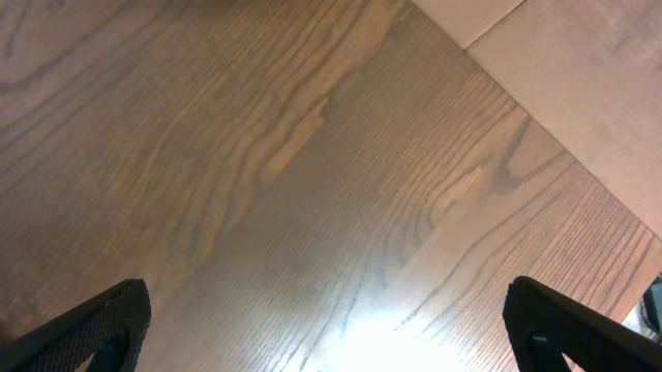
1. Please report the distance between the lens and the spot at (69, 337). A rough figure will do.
65 mm
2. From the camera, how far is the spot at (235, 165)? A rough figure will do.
373 mm
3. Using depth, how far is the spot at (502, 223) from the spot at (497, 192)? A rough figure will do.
38 mm
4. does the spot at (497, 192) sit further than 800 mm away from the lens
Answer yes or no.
No
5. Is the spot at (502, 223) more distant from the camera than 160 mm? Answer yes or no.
Yes
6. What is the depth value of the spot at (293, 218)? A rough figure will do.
379 mm
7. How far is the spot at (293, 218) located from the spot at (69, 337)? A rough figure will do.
315 mm
